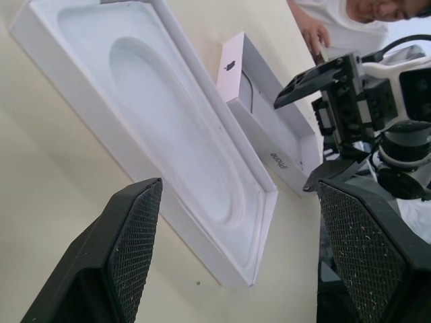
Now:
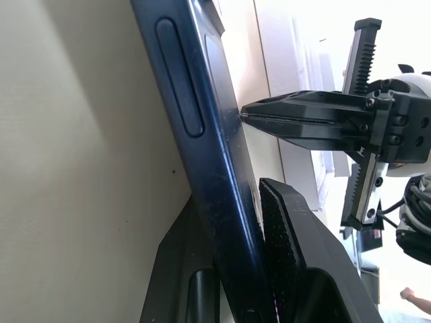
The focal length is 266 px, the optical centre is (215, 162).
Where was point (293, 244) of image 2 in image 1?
on the gripper
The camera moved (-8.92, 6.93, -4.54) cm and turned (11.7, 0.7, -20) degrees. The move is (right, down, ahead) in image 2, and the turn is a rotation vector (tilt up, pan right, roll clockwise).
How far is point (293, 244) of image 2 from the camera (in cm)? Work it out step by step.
Same point in image 1: it moves with the camera, so can't triangulate
Estimated depth ≈ 6.1 cm
